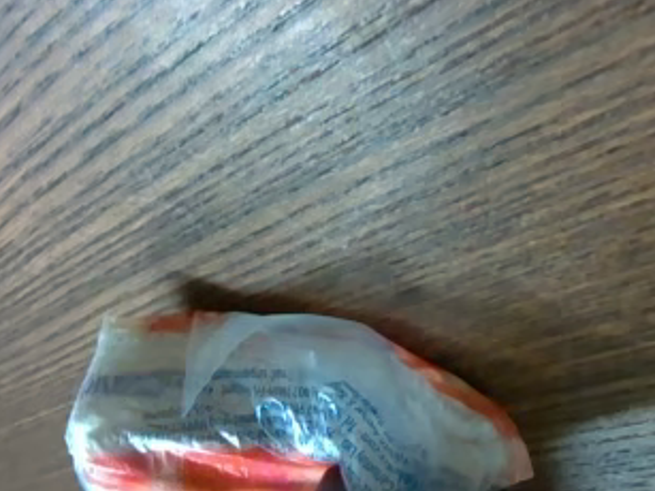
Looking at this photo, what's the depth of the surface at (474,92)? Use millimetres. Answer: 75 millimetres
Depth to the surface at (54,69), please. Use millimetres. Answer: 104 millimetres
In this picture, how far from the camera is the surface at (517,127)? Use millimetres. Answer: 75 millimetres
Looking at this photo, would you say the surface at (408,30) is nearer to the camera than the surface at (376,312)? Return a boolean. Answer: True
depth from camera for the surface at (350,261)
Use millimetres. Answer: 95 millimetres
